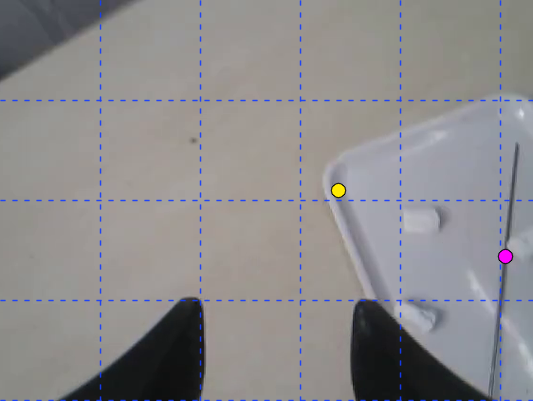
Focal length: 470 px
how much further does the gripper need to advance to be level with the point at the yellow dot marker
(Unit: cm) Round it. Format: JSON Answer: {"estimate_cm": 29}
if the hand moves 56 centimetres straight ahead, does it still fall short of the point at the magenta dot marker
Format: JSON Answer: {"estimate": false}
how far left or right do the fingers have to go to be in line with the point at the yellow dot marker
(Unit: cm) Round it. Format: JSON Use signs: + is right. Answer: {"right_cm": 5}
